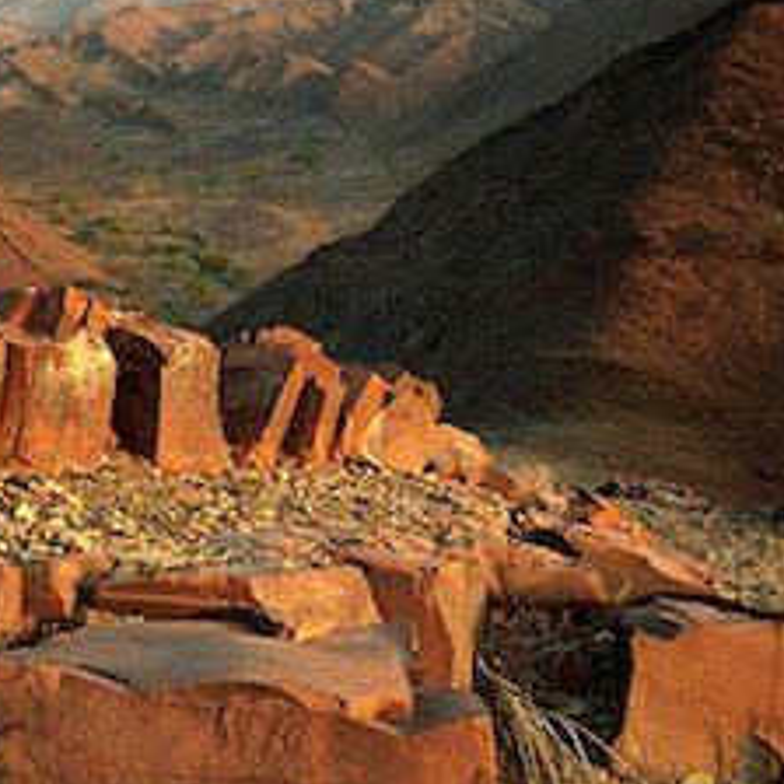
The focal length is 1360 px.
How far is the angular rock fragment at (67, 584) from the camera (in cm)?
470.3
